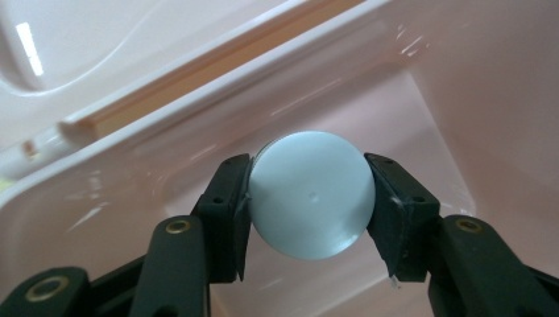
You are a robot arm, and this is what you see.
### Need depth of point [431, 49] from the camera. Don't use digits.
Nineteen centimetres

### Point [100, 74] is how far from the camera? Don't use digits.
Nineteen centimetres

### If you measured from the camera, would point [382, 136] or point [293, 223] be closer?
Point [293, 223]

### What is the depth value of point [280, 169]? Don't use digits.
Eight centimetres

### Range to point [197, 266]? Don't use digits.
Six centimetres

